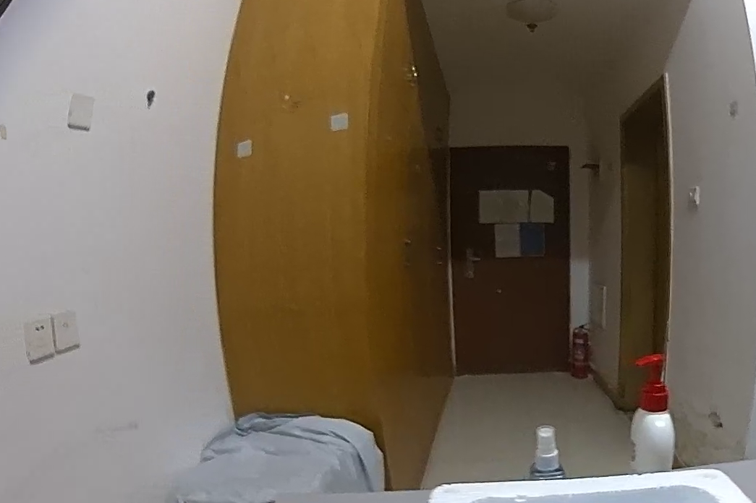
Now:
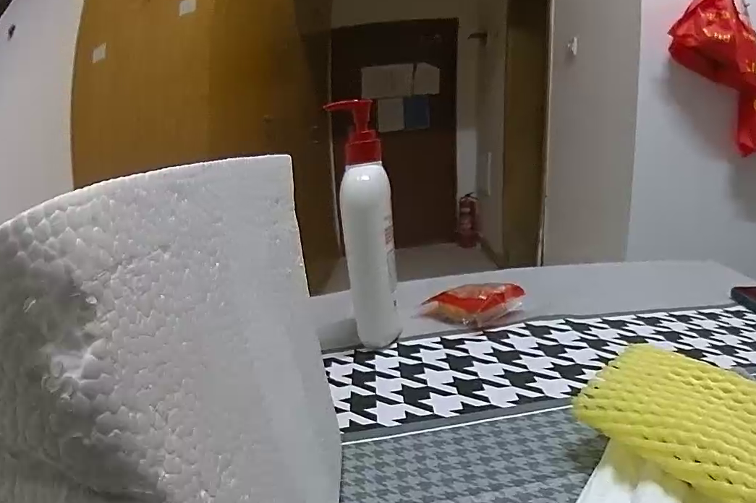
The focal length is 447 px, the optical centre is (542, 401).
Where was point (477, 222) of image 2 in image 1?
[589, 354]
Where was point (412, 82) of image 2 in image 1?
[527, 209]
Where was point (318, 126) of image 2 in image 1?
[441, 246]
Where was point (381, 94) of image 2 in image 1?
[498, 219]
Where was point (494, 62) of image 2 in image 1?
[608, 196]
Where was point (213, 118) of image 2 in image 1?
[368, 243]
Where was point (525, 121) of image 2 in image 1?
[642, 260]
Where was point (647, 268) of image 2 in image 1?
out of view
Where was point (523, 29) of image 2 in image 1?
[637, 166]
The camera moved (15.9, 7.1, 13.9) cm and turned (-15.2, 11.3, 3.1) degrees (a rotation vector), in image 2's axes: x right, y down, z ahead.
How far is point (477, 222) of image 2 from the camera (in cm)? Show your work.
Same point in image 1: (589, 354)
Lens distortion: too large to triangulate
Estimated depth ≈ 346.9 cm
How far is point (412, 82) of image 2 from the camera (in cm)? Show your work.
Same point in image 1: (527, 209)
Lens distortion: too large to triangulate
Estimated depth ≈ 282.7 cm
